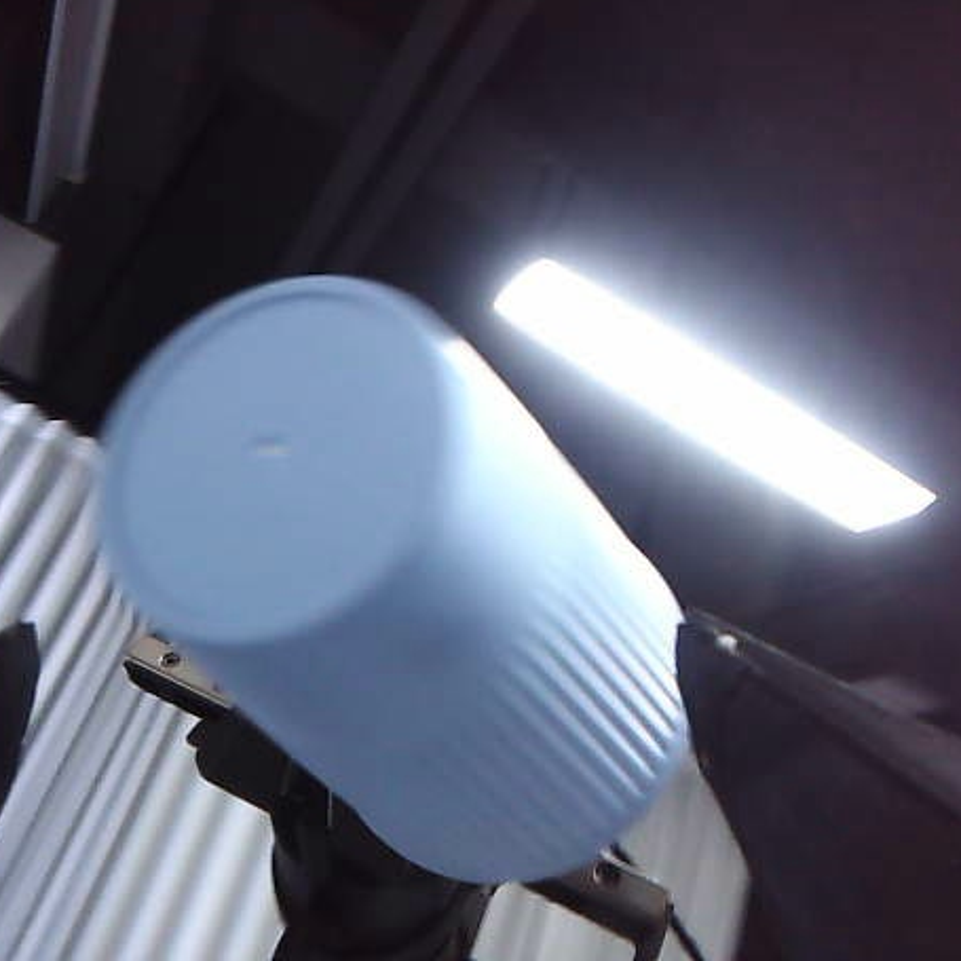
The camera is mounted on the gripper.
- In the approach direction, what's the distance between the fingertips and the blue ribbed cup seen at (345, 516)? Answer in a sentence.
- Ignoring sideways offset, the blue ribbed cup seen at (345, 516) is ahead of the fingertips along the gripper's pointing direction by 1.8 cm.
